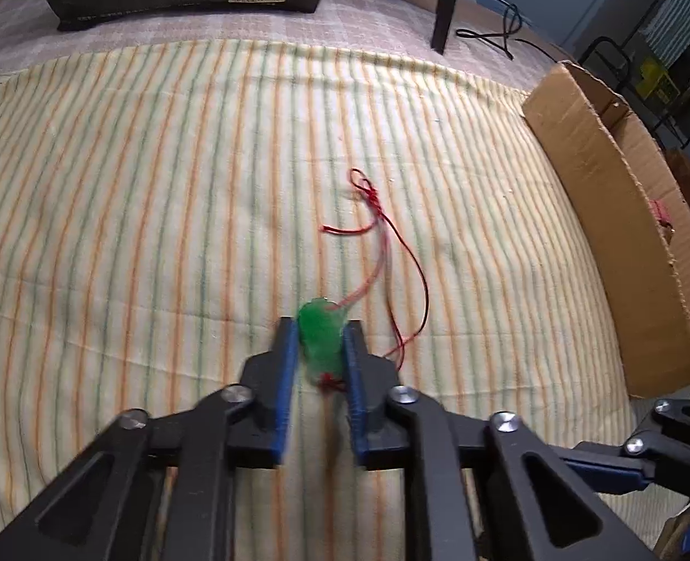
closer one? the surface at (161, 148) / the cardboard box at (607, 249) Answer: surface at (161, 148)
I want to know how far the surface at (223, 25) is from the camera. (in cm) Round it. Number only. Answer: 18
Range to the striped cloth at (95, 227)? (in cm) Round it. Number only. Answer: 11
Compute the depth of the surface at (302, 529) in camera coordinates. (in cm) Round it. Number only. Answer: 10
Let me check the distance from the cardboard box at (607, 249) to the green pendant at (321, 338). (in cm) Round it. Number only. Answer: 21
